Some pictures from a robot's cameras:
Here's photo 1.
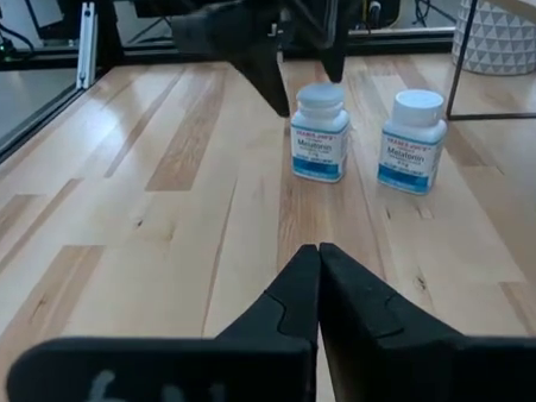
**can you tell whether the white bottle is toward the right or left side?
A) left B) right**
B

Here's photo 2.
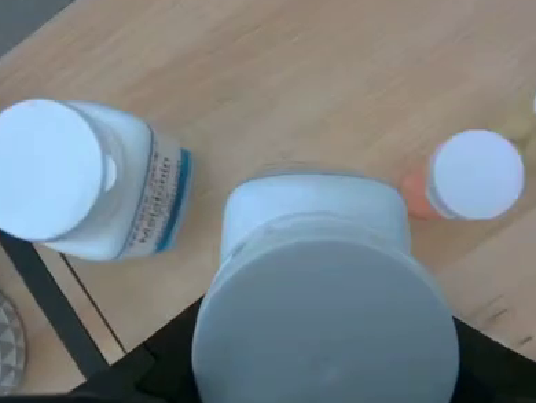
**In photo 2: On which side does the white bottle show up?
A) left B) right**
A

